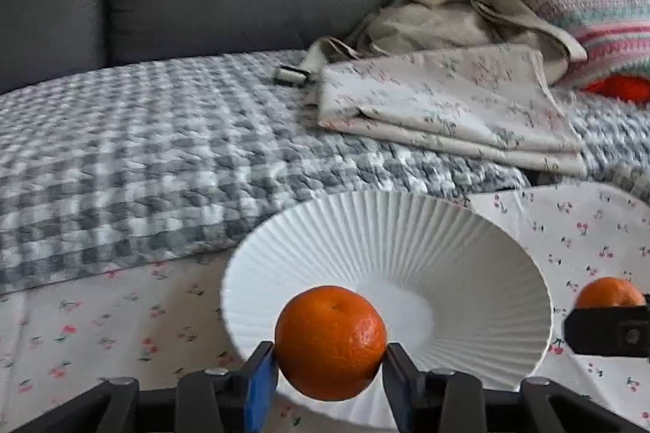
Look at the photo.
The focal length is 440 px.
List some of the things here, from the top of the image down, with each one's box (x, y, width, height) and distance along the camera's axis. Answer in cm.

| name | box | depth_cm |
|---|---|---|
| folded floral cloth | [317, 44, 269, 132] | 49.4 |
| white plate | [221, 190, 331, 239] | 31.1 |

